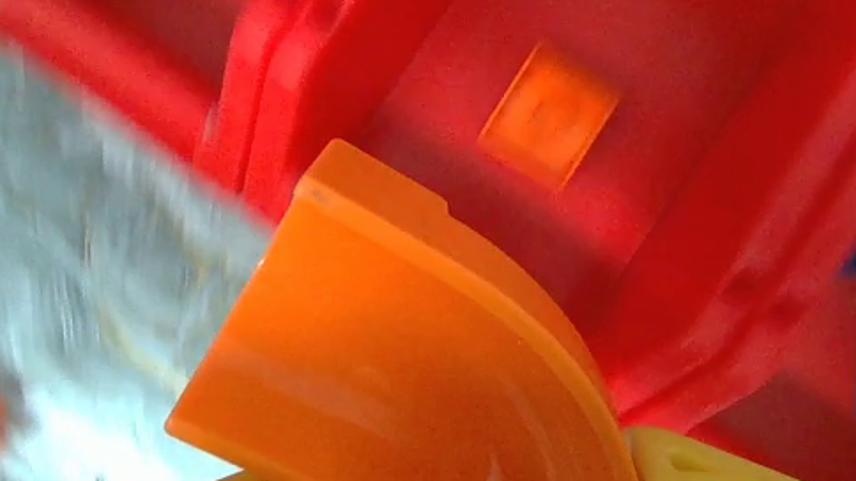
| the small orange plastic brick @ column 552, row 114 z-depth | 22.5 cm |
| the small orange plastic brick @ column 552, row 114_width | 3.2 cm |
